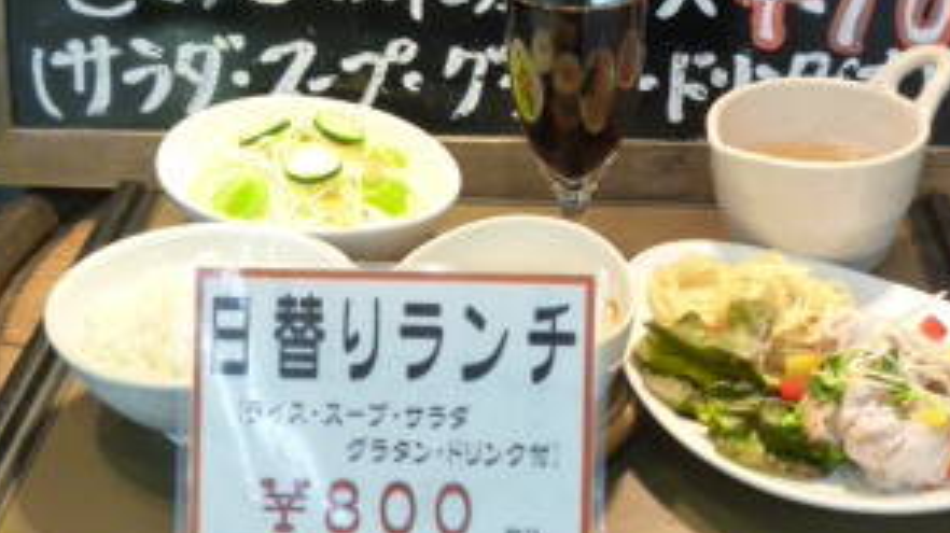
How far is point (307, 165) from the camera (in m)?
0.712
